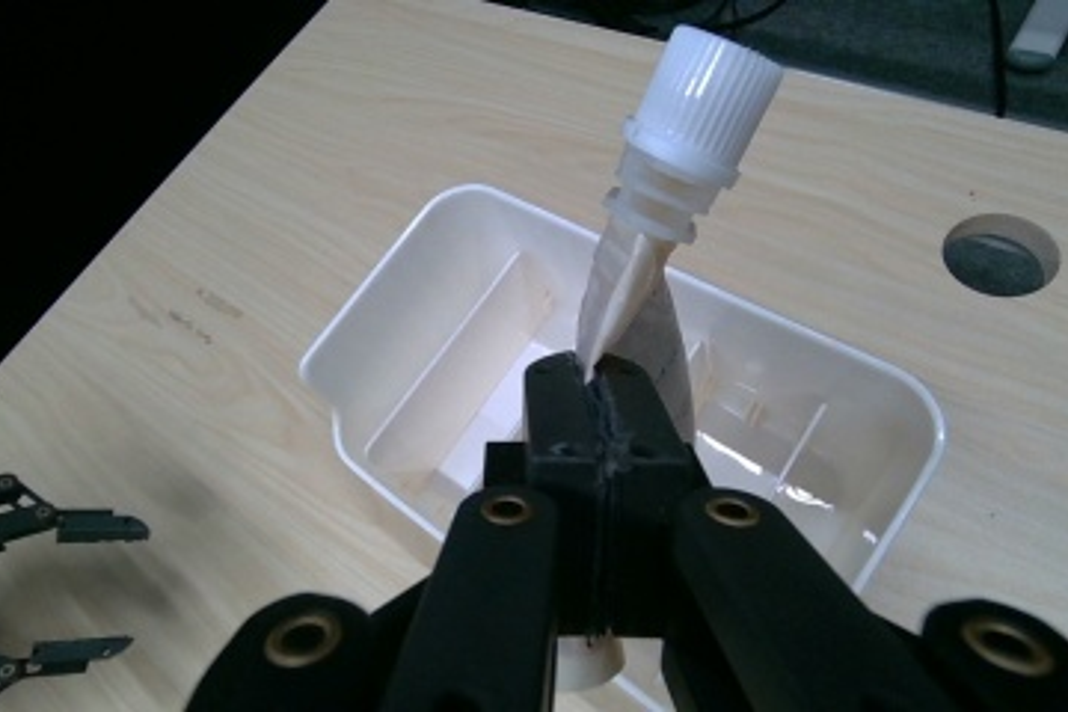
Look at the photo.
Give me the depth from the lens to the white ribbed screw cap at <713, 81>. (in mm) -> 84 mm.
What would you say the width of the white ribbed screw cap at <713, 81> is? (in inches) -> 0.6 in.
